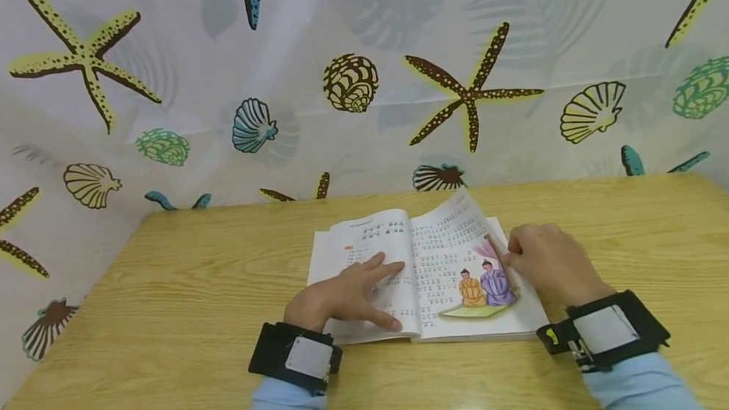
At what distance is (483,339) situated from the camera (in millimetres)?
439

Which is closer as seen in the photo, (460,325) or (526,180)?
(460,325)

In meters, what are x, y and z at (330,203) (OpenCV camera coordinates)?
(-0.065, -0.004, 0.690)

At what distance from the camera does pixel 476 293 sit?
18.68 inches

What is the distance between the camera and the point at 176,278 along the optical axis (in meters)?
0.566

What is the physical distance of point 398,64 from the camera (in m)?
0.526

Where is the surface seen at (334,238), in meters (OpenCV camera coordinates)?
(-0.049, 0.059, 0.594)

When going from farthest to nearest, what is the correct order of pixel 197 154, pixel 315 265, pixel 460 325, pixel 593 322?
pixel 197 154 → pixel 315 265 → pixel 460 325 → pixel 593 322

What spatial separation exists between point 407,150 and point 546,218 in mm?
247

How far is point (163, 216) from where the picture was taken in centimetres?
70.7

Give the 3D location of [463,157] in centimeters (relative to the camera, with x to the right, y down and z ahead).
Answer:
(16.4, -8.8, 63.0)

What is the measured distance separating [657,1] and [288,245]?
0.618 m

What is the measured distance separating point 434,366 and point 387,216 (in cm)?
24.2

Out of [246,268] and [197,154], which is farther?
[197,154]

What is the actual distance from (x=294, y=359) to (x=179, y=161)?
0.470 metres

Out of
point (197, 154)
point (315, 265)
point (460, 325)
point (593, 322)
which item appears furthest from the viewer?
point (197, 154)

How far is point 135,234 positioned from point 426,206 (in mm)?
537

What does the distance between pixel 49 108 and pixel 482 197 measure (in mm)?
661

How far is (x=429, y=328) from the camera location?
0.449 meters

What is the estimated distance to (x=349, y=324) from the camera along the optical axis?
0.459 m

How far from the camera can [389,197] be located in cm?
68.1

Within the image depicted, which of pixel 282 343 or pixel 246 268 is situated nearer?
pixel 282 343

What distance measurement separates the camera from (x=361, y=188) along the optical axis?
67.8 cm
